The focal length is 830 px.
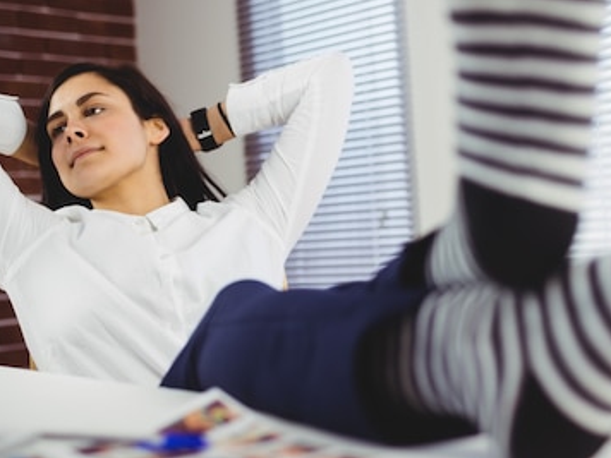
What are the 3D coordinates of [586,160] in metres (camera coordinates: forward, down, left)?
(0.57, -0.05, -0.20)

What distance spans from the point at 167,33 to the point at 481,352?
3.29 metres

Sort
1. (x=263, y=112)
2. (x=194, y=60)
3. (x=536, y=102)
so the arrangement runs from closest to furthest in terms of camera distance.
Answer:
(x=536, y=102), (x=263, y=112), (x=194, y=60)

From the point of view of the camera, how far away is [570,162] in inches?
22.0

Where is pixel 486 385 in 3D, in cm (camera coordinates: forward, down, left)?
(58, 11, -13)

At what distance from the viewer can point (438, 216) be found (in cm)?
269

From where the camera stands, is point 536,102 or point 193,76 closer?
point 536,102

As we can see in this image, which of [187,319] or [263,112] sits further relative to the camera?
[263,112]

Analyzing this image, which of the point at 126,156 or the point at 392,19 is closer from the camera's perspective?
the point at 126,156

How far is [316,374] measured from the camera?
27.8 inches

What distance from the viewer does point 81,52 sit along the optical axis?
359cm

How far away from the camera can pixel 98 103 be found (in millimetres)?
1828

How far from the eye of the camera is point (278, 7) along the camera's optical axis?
3.17 meters

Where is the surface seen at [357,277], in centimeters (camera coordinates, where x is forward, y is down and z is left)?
(301, 17, -19)

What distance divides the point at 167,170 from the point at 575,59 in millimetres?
1534

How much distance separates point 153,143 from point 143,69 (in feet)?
6.37

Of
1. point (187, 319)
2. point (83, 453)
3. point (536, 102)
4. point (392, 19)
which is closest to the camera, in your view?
point (536, 102)

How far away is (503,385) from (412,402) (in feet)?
0.32

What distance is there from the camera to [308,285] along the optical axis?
3.07 metres

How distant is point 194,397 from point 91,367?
715mm

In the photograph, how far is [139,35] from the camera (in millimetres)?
3799

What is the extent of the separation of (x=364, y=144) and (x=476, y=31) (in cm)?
232

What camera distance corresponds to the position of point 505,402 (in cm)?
57
